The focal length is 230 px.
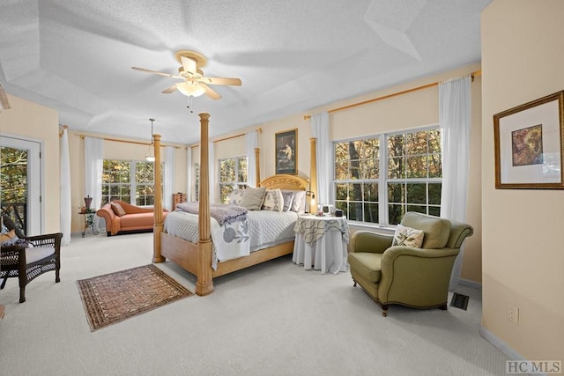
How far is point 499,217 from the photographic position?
5.70 feet

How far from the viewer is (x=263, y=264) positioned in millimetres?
3537

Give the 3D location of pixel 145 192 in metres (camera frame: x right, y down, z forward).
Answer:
(-4.13, 0.13, 6.96)

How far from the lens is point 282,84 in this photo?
3584 millimetres

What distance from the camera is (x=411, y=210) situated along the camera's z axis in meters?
3.38

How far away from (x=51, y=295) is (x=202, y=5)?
3.34 metres

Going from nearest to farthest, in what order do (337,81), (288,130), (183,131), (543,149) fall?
(543,149) < (337,81) < (288,130) < (183,131)

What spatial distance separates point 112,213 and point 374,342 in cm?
600

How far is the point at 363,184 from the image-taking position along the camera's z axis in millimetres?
3818

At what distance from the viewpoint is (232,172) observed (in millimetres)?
6352

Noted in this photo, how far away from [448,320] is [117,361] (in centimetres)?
266

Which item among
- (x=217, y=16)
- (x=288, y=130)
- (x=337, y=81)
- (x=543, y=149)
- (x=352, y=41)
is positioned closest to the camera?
(x=543, y=149)

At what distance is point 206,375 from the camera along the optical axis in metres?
1.47

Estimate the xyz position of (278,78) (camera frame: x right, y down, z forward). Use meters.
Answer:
(-0.06, -1.62, 3.40)

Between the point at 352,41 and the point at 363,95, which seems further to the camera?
the point at 363,95

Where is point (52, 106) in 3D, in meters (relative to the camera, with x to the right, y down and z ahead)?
(-4.08, -1.46, 4.08)

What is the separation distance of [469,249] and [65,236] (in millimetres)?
6881

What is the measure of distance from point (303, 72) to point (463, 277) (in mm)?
3348

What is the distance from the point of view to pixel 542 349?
142 centimetres

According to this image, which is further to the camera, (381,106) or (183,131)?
(183,131)

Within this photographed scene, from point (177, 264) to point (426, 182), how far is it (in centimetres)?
368

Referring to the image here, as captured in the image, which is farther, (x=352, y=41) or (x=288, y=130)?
(x=288, y=130)

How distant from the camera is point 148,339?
181 centimetres
